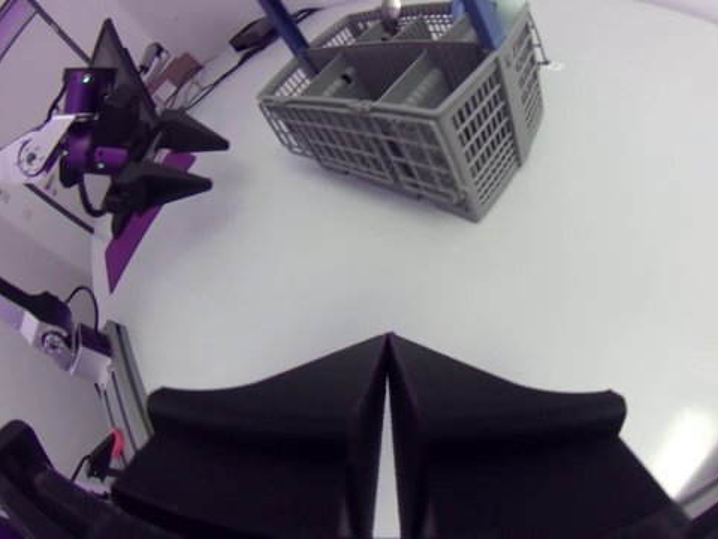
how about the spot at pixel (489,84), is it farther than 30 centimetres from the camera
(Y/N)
N.

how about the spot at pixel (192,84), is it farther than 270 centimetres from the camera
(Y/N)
N.

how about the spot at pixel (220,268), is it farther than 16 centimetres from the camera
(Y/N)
Y.

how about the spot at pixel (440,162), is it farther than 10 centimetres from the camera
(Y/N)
Y.

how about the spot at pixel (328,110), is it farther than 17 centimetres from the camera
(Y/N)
Y.

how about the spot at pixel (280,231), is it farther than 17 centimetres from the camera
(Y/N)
Y.

